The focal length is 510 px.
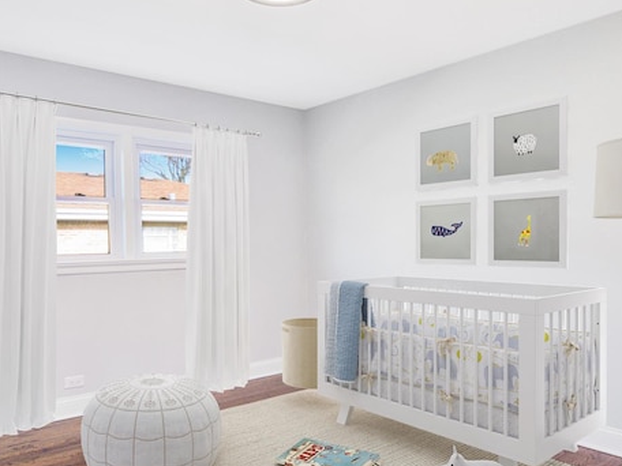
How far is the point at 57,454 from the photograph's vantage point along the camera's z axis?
8.41 feet

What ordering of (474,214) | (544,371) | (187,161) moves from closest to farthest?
(544,371) → (474,214) → (187,161)

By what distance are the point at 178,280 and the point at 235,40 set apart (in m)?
1.75

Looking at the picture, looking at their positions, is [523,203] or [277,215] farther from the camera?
[277,215]

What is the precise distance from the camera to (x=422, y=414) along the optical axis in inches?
101

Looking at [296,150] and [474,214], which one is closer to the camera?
[474,214]

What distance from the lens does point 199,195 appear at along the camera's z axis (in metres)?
3.55

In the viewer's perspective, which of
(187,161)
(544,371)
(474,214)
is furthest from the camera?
(187,161)

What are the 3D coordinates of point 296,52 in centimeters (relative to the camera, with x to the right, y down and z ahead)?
(-9, -108, 306)

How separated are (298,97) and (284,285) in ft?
5.10

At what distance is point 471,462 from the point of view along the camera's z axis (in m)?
2.19

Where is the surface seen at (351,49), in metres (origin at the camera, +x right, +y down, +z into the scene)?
(0.23, -1.09, 3.04)

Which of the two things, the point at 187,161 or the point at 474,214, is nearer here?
the point at 474,214

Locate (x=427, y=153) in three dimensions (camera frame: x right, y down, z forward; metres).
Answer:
(0.79, -0.54, 3.50)

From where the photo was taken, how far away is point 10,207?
2.76 m

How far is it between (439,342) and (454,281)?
2.68ft

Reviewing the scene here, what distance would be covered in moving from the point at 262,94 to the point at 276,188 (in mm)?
777

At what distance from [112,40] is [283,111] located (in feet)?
5.78

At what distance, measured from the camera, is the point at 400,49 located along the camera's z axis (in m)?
3.06

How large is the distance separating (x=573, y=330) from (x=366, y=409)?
3.73 ft

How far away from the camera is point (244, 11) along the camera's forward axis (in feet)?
8.18

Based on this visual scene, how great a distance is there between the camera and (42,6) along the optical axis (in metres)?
2.37

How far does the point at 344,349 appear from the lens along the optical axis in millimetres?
2841
